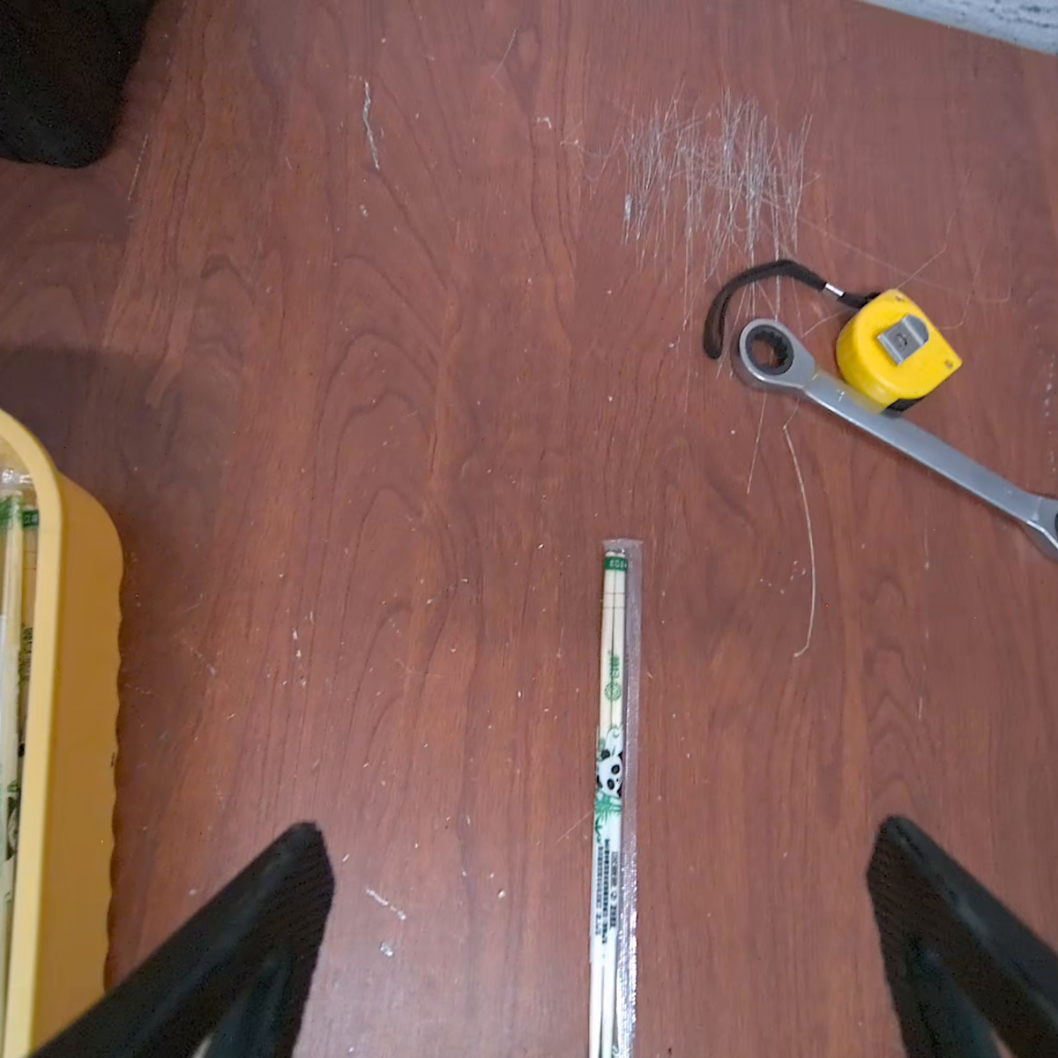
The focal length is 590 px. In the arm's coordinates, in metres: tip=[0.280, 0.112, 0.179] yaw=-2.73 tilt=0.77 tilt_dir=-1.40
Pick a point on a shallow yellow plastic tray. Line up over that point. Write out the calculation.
Shallow yellow plastic tray: at (53, 975)
Where the gripper would land: (525, 762)
Offset right in the image ≈ -0.140 m
Offset up in the image ≈ -0.050 m
Image right, in the arm's axes = (cos(yaw), sin(yaw)) = (cos(-2.73), sin(-2.73)) = (-0.916, -0.400)
Image up, in the arm's axes = (-sin(yaw), cos(yaw)) = (0.400, -0.916)
Move = offset right × image right + offset up × image up = -0.140 × (-0.916, -0.400) + (-0.050) × (0.400, -0.916) = (0.108, 0.102) m
Target = tip + move = (0.280, 0.112) + (0.108, 0.102) = (0.388, 0.214) m
Distance to move = √(0.108² + 0.102²) = 0.149 m
Already lined up (within 0.02 m)? 0.149 ≥ 0.02, so no
